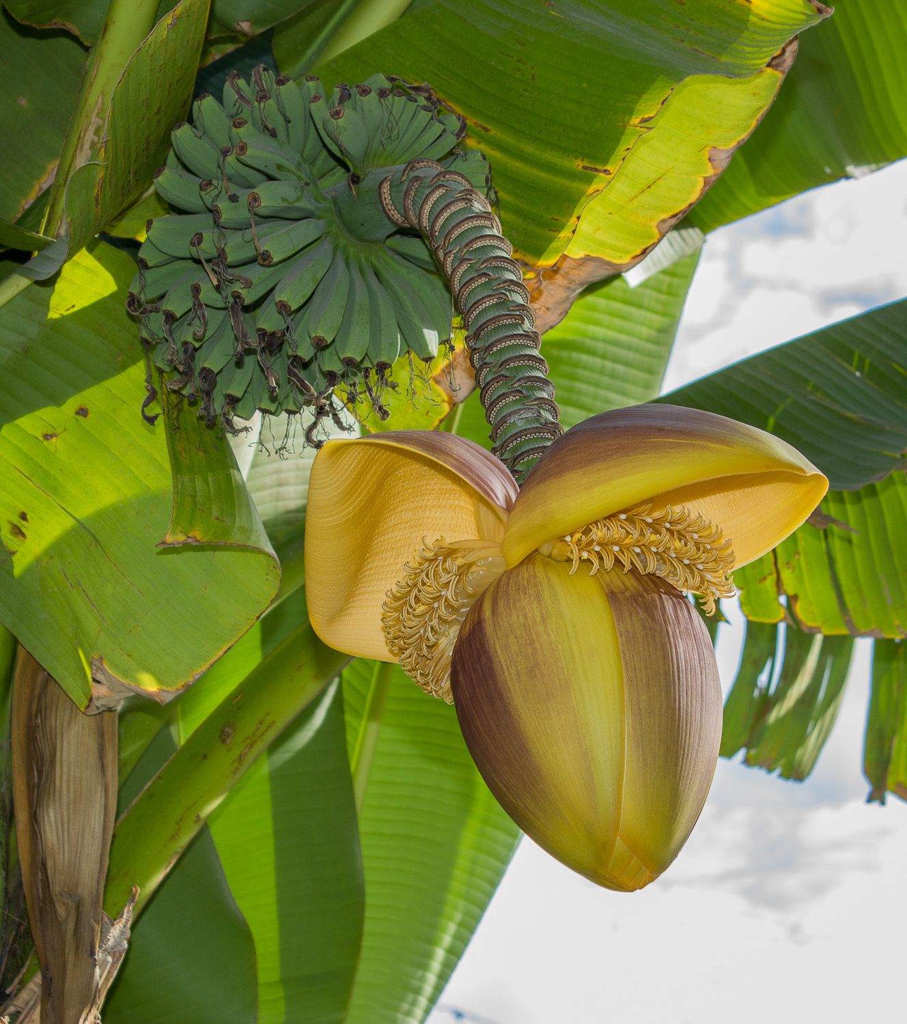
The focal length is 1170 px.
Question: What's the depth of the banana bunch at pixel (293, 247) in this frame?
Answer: The depth is 812 millimeters.

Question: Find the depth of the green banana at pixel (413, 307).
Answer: 871 millimeters.

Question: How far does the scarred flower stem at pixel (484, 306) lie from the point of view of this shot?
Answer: It's roughly 682 millimeters from the lens.

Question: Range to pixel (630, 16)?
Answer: Close to 873 millimeters.

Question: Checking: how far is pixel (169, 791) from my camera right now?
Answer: Close to 1056 millimeters.

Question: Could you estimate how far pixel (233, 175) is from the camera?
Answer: It's 828 millimeters away.

